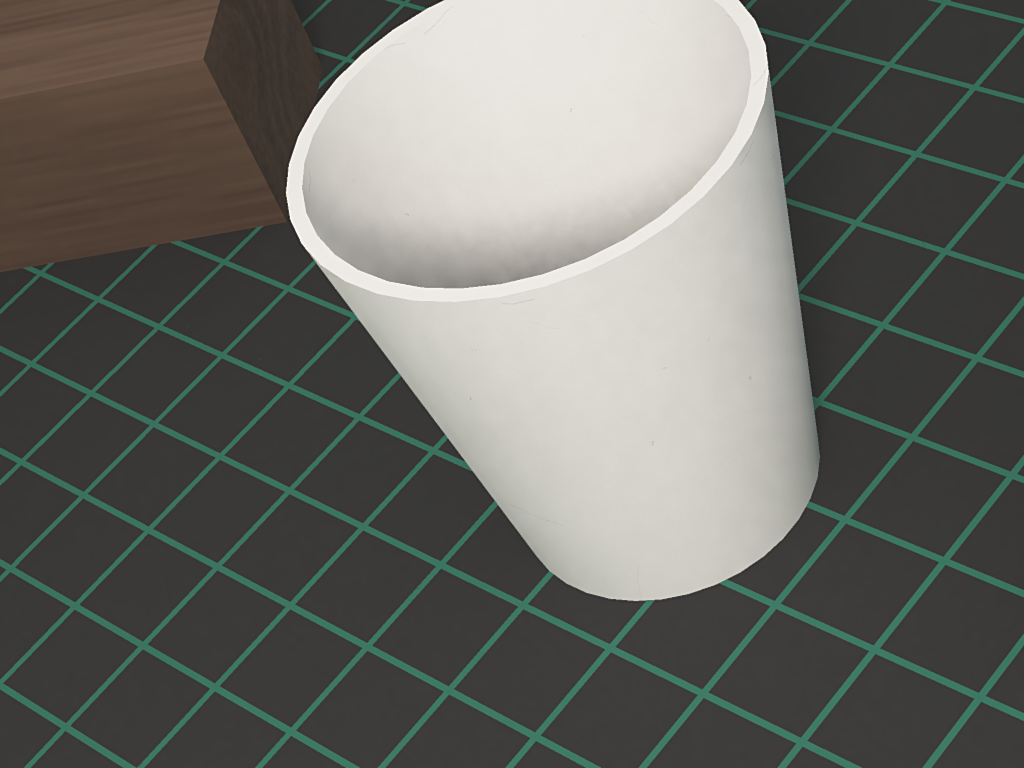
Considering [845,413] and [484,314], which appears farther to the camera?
[845,413]

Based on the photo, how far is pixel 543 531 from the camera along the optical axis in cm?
47.0

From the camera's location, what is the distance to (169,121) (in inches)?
22.73

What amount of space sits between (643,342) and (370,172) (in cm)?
7.4

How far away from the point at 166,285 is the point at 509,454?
6.81 inches

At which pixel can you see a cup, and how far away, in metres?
[615,351], 0.420 metres

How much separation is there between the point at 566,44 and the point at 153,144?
14.6cm

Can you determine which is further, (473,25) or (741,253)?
(473,25)

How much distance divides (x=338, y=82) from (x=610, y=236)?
0.227 feet

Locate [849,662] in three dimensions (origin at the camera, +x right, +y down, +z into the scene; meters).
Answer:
(0.062, 0.051, 0.455)

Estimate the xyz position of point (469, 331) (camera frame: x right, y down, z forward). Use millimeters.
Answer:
(-7, -9, 415)

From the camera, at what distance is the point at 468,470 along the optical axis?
52.0cm

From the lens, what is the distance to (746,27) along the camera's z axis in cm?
43.3

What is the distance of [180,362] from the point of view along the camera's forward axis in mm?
574

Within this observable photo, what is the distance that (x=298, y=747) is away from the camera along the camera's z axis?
1.584 feet

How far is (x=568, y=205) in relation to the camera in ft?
1.619

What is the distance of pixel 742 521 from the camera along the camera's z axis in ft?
1.535

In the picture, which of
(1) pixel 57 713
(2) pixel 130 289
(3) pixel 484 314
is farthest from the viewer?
(2) pixel 130 289
